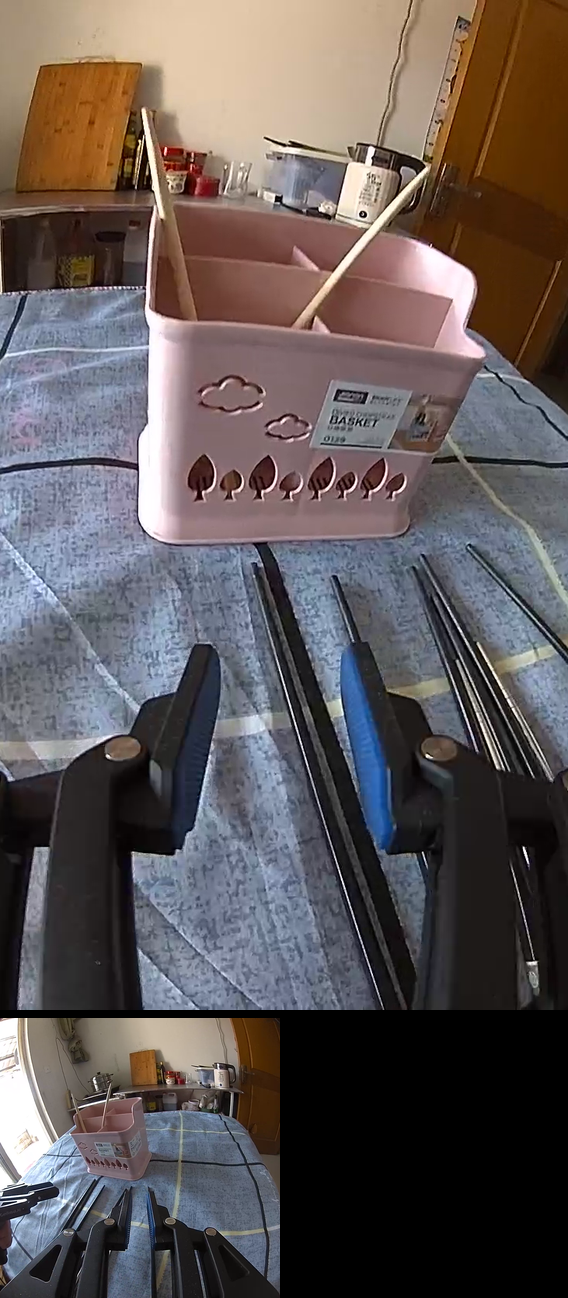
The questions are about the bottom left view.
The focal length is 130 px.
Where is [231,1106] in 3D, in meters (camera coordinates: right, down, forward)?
(0.806, -0.463, 0.898)

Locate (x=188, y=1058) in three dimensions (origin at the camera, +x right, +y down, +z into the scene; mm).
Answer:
(533, -1099, 1084)

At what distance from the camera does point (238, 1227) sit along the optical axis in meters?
0.136

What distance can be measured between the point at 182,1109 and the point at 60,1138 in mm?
1252

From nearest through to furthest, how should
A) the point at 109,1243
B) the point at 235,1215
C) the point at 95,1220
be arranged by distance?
the point at 109,1243, the point at 235,1215, the point at 95,1220

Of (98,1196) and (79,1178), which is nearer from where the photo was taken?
(98,1196)

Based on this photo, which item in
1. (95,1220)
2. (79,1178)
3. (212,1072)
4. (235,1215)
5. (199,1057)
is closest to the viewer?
(235,1215)

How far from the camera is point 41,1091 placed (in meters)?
0.957

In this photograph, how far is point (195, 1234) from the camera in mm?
65

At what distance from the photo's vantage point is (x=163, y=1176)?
0.252 m

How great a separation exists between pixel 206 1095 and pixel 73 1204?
1.410 m

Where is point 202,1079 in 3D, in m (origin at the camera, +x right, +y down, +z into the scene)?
(0.624, -0.790, 1.059)

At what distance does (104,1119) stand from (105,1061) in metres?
1.619

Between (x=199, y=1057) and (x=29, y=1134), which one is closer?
(x=199, y=1057)

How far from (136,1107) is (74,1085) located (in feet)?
5.274

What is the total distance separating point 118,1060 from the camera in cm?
128.8

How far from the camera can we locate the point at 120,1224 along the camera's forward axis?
0.075 m

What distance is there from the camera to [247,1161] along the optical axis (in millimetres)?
229

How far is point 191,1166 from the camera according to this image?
0.861ft

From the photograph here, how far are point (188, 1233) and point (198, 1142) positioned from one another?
0.292 meters

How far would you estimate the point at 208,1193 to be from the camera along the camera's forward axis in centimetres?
19.8

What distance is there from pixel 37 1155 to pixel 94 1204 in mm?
2875
